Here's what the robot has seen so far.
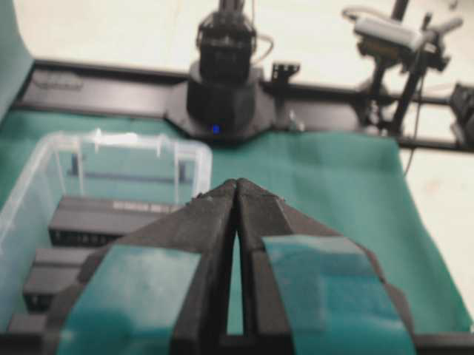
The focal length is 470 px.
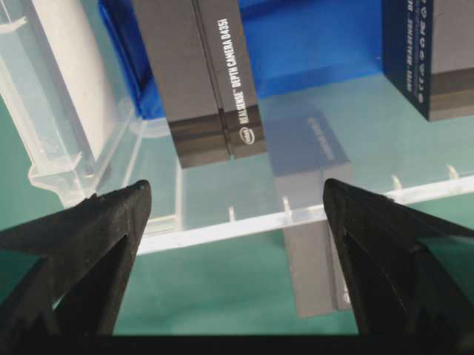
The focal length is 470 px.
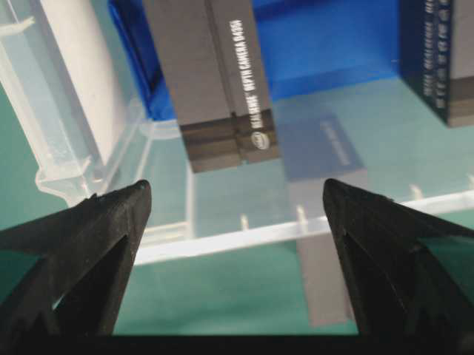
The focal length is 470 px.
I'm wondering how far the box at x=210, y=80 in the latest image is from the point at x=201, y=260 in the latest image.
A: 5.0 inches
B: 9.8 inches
B
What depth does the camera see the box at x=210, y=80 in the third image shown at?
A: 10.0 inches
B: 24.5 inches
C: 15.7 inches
A
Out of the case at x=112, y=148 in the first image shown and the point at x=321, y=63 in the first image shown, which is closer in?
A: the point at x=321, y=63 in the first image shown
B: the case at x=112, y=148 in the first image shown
B
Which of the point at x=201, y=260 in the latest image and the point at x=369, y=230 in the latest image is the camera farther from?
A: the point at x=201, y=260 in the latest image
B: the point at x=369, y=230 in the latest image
A
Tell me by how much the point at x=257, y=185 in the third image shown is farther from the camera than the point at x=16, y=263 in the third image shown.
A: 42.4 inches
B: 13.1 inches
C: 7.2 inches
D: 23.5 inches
C
